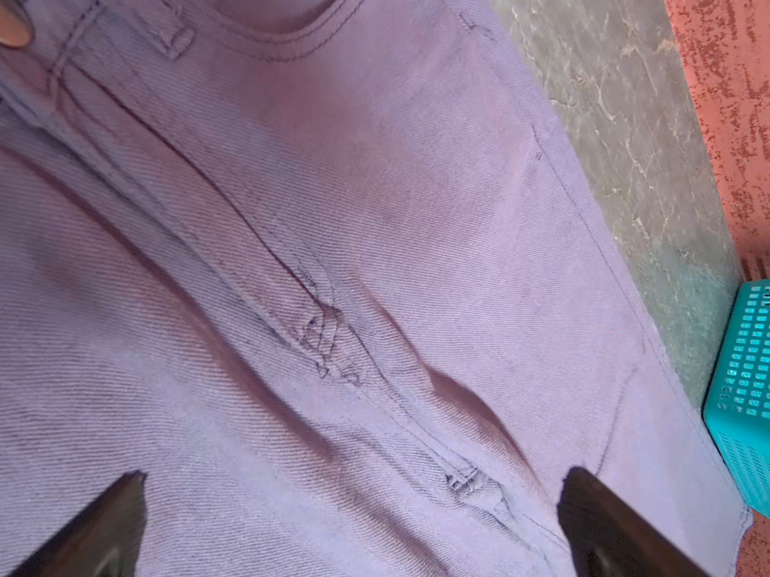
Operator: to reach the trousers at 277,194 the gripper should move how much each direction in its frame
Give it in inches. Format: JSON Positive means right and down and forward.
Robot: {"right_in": -1.3, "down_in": -1.1, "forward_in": 4.2}
